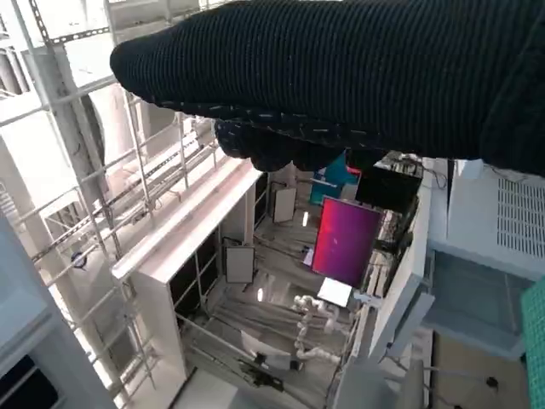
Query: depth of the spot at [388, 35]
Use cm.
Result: about 6.0 cm
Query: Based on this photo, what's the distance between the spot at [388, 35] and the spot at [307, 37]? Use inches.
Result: about 0.6 in
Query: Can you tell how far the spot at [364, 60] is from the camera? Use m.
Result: about 0.062 m
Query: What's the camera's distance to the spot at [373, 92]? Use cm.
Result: about 6.3 cm
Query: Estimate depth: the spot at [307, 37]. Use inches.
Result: about 2.6 in
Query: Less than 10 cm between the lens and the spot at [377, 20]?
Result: yes
